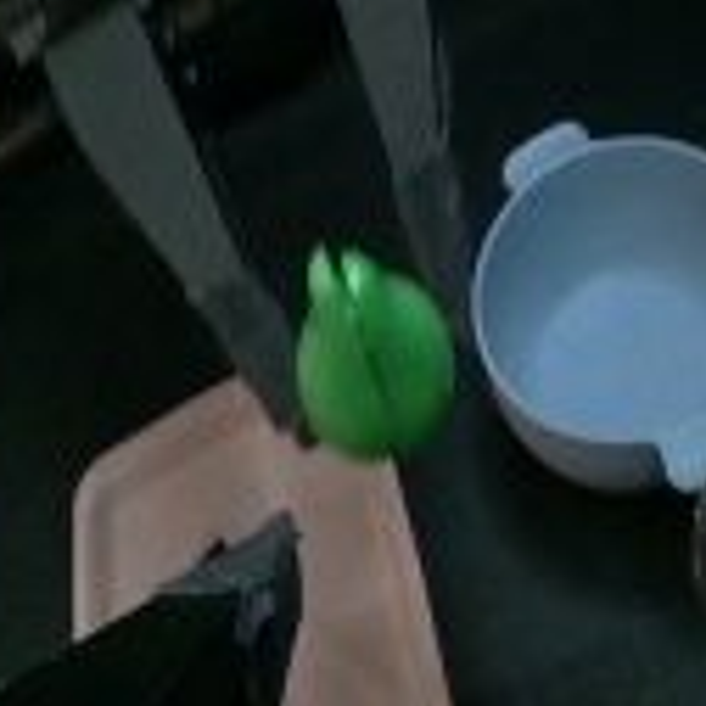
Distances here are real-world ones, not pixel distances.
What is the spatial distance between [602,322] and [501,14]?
21.7 cm

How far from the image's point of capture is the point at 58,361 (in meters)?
0.514

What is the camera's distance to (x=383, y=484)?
39.1 cm

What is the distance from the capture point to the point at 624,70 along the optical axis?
48.5cm

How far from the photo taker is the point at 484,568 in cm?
35.6

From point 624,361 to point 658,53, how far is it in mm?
175

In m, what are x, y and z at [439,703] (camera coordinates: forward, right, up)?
(0.329, 0.033, -0.100)

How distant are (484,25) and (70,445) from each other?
0.304 metres

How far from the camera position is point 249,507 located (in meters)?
0.411

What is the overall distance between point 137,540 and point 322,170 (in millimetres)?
195

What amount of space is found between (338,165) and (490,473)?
0.651 ft

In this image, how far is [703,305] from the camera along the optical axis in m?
0.375

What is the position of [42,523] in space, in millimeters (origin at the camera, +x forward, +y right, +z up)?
(453, -154, -65)

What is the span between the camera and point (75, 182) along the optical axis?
60.4cm

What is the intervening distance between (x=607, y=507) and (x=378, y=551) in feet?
0.322

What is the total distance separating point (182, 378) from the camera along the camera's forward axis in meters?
0.475

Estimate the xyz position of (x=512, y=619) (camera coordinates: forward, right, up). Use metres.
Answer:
(0.340, 0.063, -0.079)

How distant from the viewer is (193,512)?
1.380ft
